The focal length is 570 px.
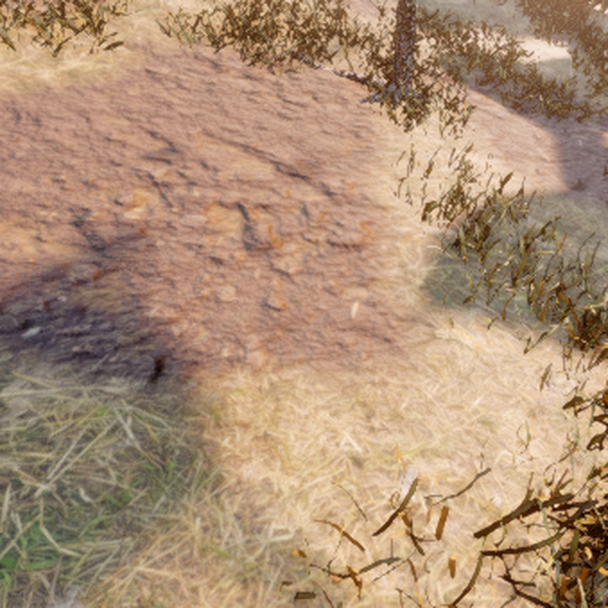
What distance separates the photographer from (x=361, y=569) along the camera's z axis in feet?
9.22

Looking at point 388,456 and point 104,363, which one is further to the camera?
point 104,363

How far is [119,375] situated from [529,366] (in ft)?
9.21

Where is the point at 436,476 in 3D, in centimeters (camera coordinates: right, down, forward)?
(81, 102, 336)

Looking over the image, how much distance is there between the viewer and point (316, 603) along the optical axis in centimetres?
282

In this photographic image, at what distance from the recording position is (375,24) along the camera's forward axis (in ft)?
30.5

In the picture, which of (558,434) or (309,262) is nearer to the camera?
(558,434)

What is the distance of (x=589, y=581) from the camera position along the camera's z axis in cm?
294

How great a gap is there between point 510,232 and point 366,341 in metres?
2.30

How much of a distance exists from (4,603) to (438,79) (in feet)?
25.9

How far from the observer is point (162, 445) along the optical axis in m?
3.43

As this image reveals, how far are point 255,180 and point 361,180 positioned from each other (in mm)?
1084

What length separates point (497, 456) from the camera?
3.49 m

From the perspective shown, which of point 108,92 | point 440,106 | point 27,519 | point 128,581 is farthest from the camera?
point 440,106

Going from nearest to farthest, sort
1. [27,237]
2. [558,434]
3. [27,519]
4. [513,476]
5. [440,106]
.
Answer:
[27,519], [513,476], [558,434], [27,237], [440,106]

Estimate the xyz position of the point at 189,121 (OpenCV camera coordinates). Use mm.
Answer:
(-1188, -2002, 6496)

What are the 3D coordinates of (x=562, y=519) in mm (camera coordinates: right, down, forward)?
(1522, 1263, 3194)

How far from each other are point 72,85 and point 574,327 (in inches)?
232

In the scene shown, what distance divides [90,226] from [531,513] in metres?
3.88

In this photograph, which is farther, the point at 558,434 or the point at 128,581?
the point at 558,434

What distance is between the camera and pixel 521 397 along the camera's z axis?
386cm

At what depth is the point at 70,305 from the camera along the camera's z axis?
421 centimetres

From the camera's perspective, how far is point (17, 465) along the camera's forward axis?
10.8ft
